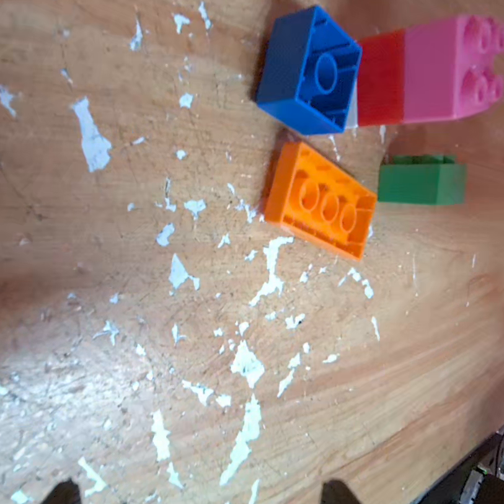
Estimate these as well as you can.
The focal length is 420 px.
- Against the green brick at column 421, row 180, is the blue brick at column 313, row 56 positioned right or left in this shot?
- left
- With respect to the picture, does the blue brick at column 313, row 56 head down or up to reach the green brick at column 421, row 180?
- down
